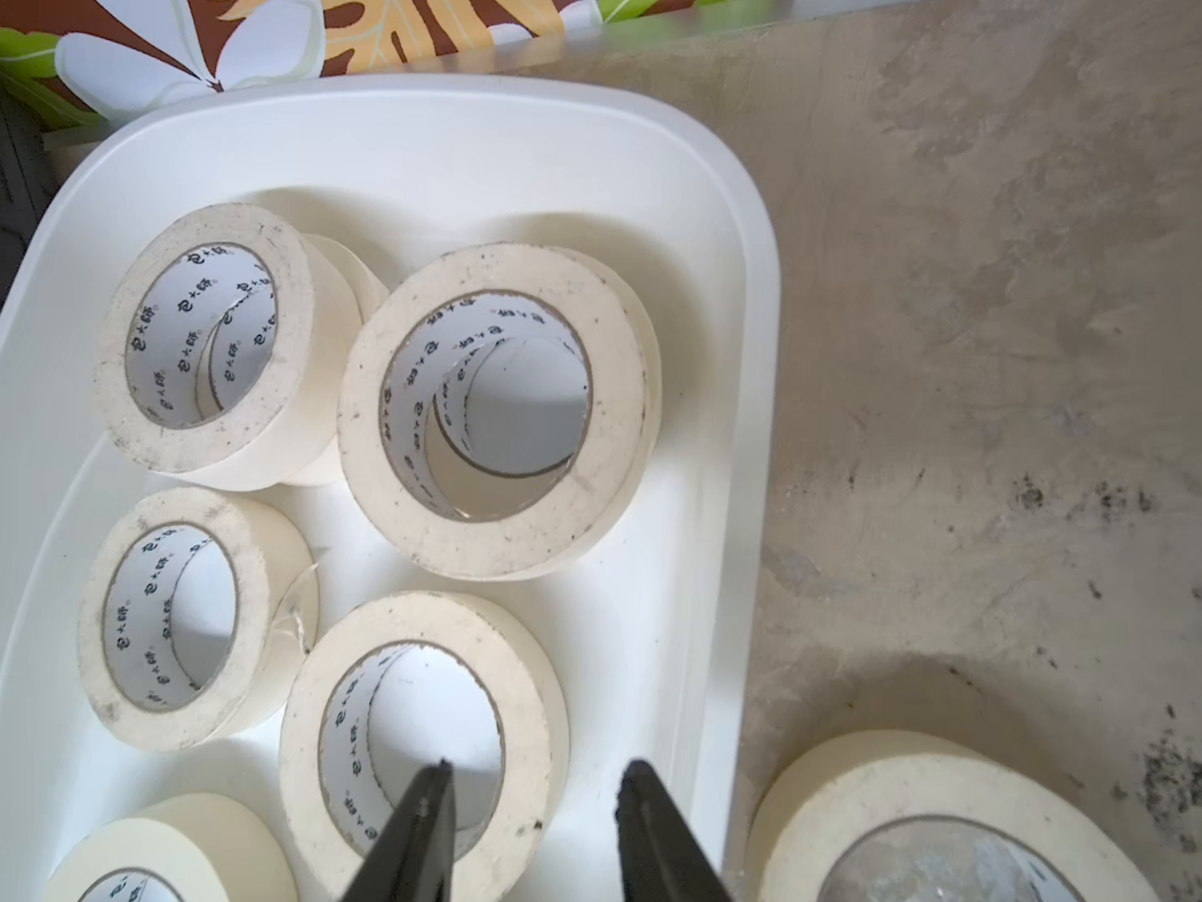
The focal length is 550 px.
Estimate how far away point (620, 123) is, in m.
0.188
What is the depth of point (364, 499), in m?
0.201
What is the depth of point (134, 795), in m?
0.286
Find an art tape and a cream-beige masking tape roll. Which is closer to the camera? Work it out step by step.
Art tape: at (232, 319), depth ~ 28.6 cm
Cream-beige masking tape roll: at (876, 779), depth ~ 17.8 cm
Compare the depths: 17.8 < 28.6
Closer: cream-beige masking tape roll
